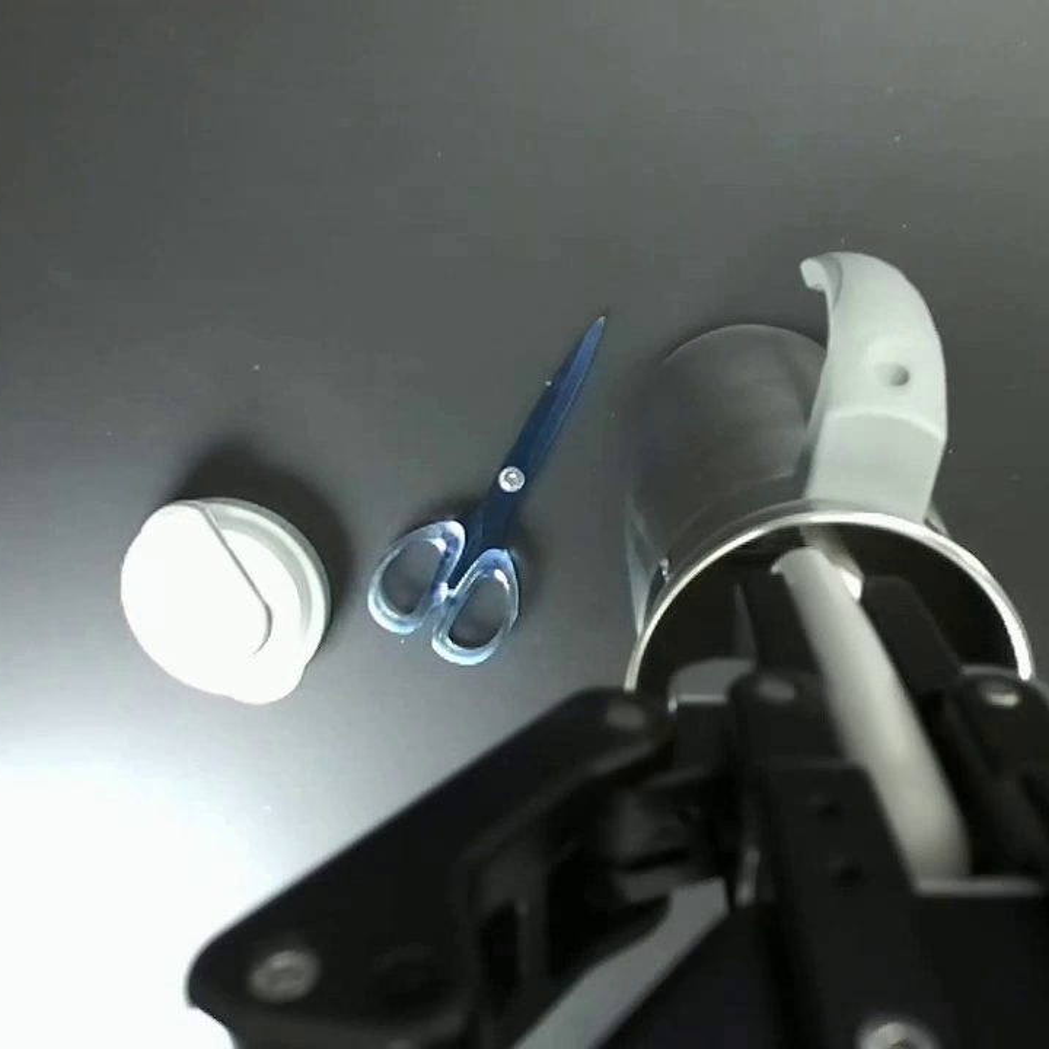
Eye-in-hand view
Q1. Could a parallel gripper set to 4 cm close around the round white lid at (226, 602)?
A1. No.

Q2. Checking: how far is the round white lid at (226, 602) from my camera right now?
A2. 18 in.

